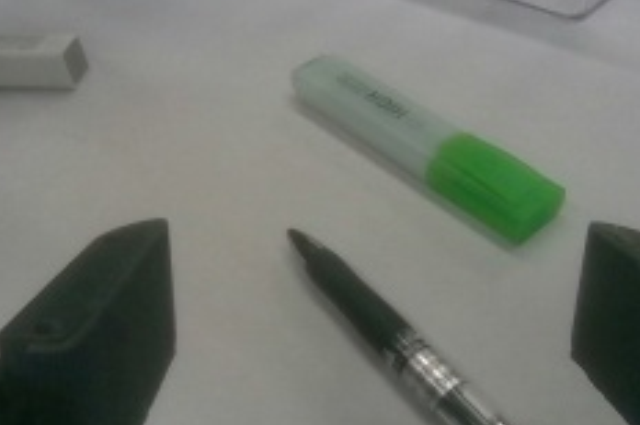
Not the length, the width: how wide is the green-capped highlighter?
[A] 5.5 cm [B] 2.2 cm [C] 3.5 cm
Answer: B
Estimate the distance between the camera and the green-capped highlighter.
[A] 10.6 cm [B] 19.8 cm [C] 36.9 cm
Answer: B
